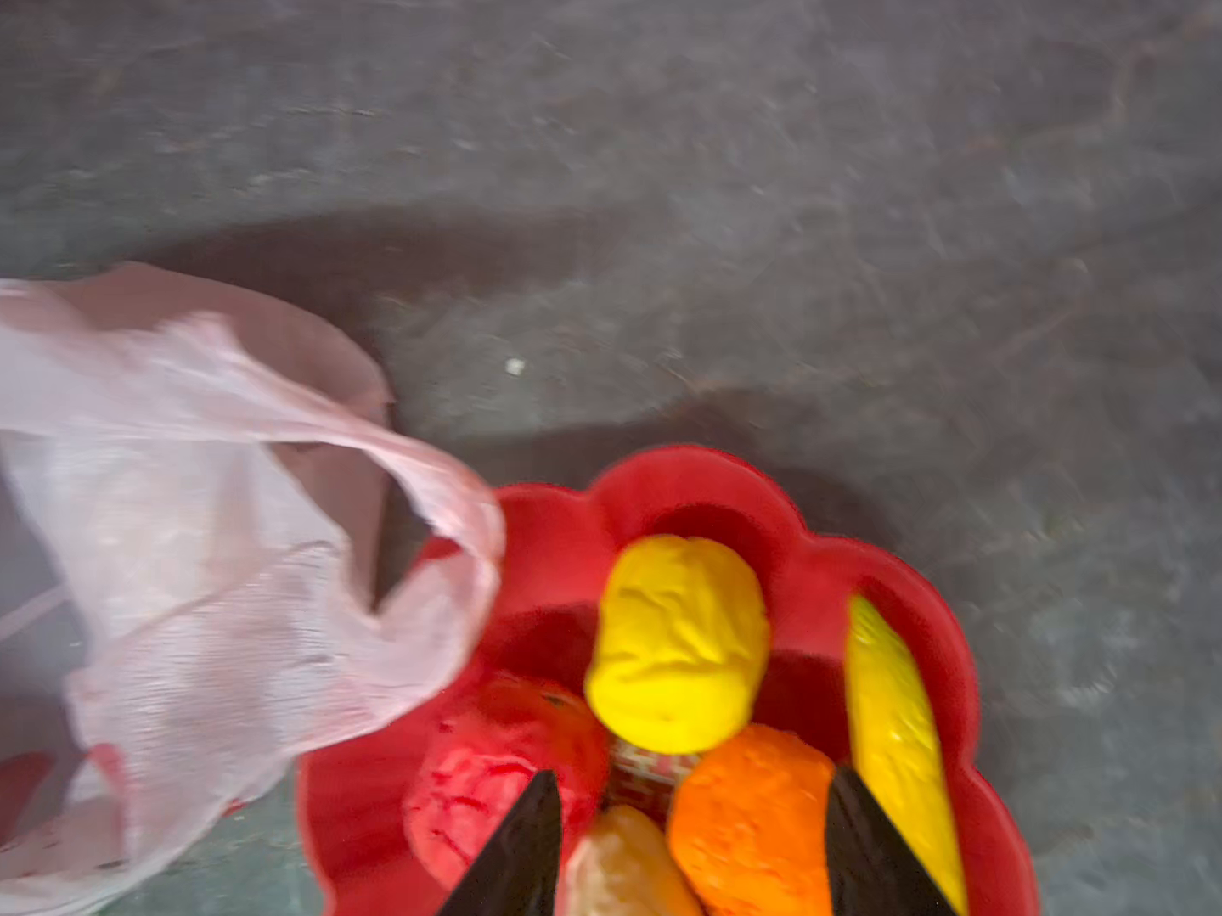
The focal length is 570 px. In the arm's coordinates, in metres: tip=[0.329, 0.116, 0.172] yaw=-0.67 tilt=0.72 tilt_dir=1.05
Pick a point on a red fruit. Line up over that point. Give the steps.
Red fruit: pixel (521, 727)
Spot straight below the gripper: (718, 721)
Offset right in the image ≈ -0.066 m
Offset up in the image ≈ -0.002 m
Image right, in the arm's axes = (cos(yaw), sin(yaw)) = (cos(-0.67), sin(-0.67)) = (0.784, -0.621)
Image up, in the arm's axes = (-sin(yaw), cos(yaw)) = (0.621, 0.784)
Move = offset right × image right + offset up × image up = -0.066 × (0.784, -0.621) + (-0.002) × (0.621, 0.784) = (-0.053, 0.039) m
Goal = tip + move = (0.329, 0.116) + (-0.053, 0.039) = (0.276, 0.155) m
Distance to move = √((-0.053)² + 0.039²) = 0.066 m
Lined up to begin with (within 0.02 m)? 0.066 ≥ 0.02, so no
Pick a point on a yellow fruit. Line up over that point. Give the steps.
Yellow fruit: pixel (680, 653)
Spot straight below the gripper: (718, 721)
Offset right in the image ≈ -0.011 m
Offset up in the image ≈ 0.021 m
Image right, in the arm's axes = (cos(yaw), sin(yaw)) = (cos(-0.67), sin(-0.67)) = (0.784, -0.621)
Image up, in the arm's axes = (-sin(yaw), cos(yaw)) = (0.621, 0.784)
Move = offset right × image right + offset up × image up = -0.011 × (0.784, -0.621) + 0.021 × (0.621, 0.784) = (0.004, 0.023) m
Goal = tip + move = (0.329, 0.116) + (0.004, 0.023) = (0.333, 0.139) m
Distance to move = √(0.004² + 0.023²) = 0.023 m
Lined up to begin with (within 0.02 m)? 0.023 ≥ 0.02, so no
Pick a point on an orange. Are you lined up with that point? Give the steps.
Orange: pixel (754, 798)
Spot straight below the gripper: (718, 721)
Offset right in the image ≈ 0.011 m
Offset up in the image ≈ -0.023 m
Image right, in the arm's axes = (cos(yaw), sin(yaw)) = (cos(-0.67), sin(-0.67)) = (0.784, -0.621)
Image up, in the arm's axes = (-sin(yaw), cos(yaw)) = (0.621, 0.784)
Move = offset right × image right + offset up × image up = 0.011 × (0.784, -0.621) + (-0.023) × (0.621, 0.784) = (-0.006, -0.025) m
Goal = tip + move = (0.329, 0.116) + (-0.006, -0.025) = (0.323, 0.091) m
Distance to move = √((-0.006)² + (-0.025)²) = 0.026 m
Lined up (within 0.02 m)? 0.026 ≥ 0.02, so no
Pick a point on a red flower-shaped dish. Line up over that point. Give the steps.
Red flower-shaped dish: pixel (680, 490)
Spot straight below the gripper: (718, 721)
Offset right in the image ≈ -0.014 m
Offset up in the image ≈ 0.077 m
Image right, in the arm's axes = (cos(yaw), sin(yaw)) = (cos(-0.67), sin(-0.67)) = (0.784, -0.621)
Image up, in the arm's axes = (-sin(yaw), cos(yaw)) = (0.621, 0.784)
Move = offset right × image right + offset up × image up = -0.014 × (0.784, -0.621) + 0.077 × (0.621, 0.784) = (0.037, 0.069) m
Goal = tip + move = (0.329, 0.116) + (0.037, 0.069) = (0.366, 0.185) m
Distance to move = √(0.037² + 0.069²) = 0.078 m
Lined up to begin with (within 0.02 m)? 0.078 ≥ 0.02, so no
